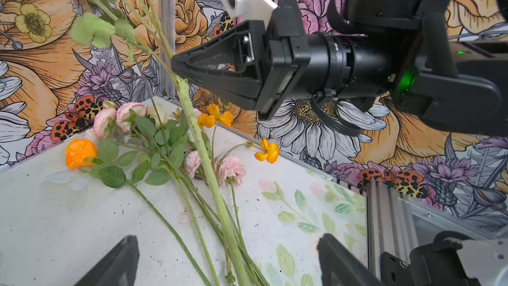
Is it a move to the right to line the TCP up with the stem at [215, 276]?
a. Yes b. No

b. No

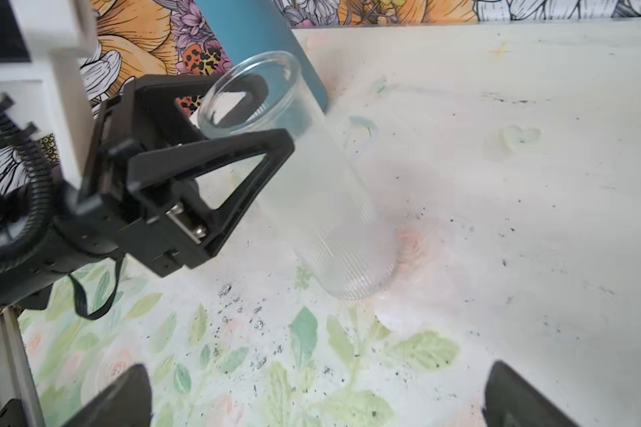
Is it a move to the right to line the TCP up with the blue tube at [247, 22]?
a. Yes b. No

b. No

